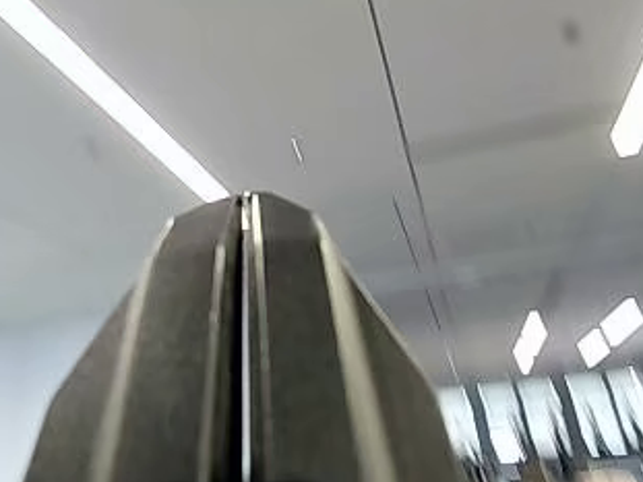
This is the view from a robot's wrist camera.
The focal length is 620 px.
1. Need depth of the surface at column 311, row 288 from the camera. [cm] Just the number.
6.6
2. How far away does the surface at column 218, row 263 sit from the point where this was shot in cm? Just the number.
6.9
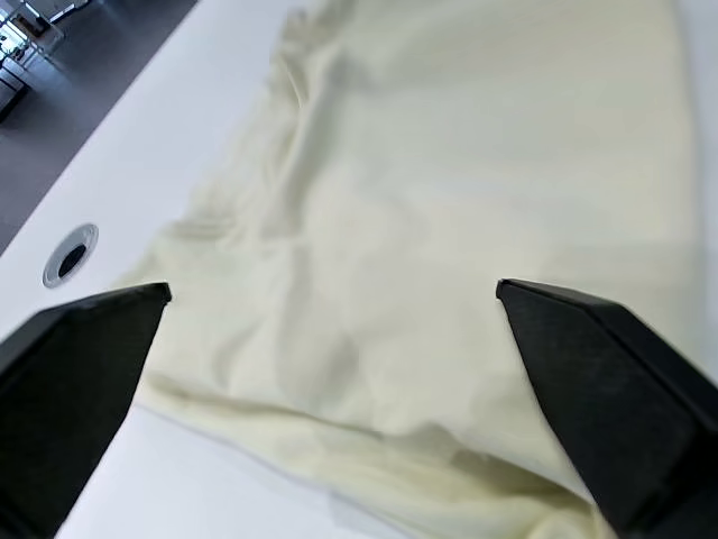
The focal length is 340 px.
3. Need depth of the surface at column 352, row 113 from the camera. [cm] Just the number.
22.7
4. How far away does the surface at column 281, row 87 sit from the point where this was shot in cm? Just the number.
29.1
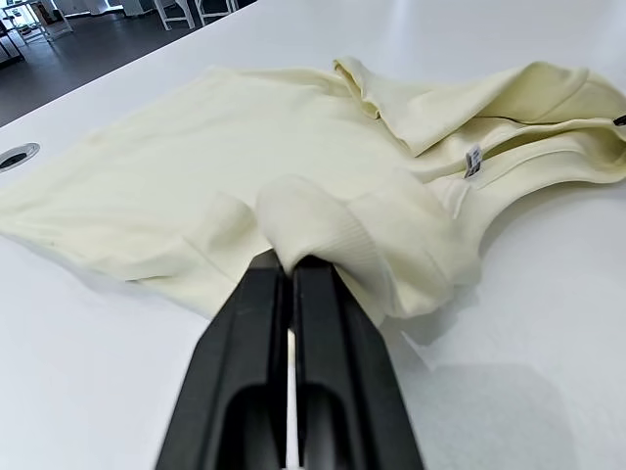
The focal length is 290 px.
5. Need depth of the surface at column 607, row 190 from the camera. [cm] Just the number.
18.6
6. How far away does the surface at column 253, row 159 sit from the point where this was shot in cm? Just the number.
26.5
